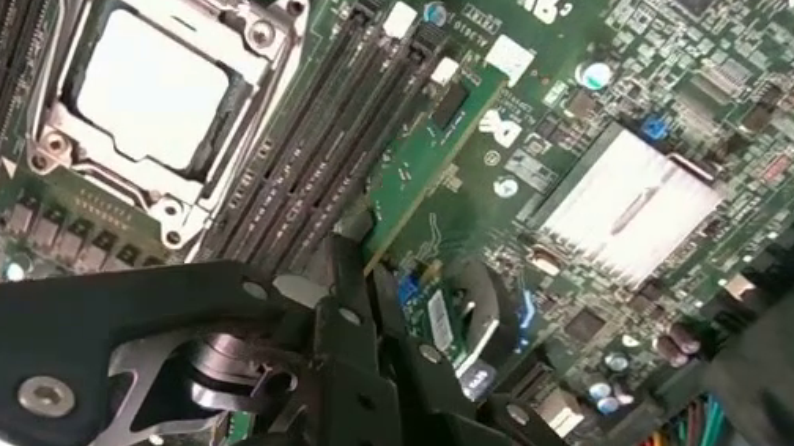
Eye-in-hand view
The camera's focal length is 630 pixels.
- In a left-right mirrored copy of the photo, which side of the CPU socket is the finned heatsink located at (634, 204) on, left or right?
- Left
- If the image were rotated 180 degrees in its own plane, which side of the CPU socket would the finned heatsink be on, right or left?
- Left
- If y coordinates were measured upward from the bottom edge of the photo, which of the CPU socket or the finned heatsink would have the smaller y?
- The finned heatsink
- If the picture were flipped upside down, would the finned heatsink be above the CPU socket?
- Yes
